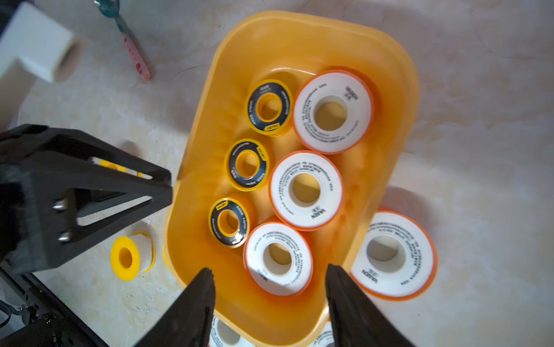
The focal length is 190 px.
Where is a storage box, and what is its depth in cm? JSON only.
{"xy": [285, 45], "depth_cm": 18.9}
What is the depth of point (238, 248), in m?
0.231
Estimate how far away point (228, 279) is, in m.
0.204
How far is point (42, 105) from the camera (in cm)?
37.8
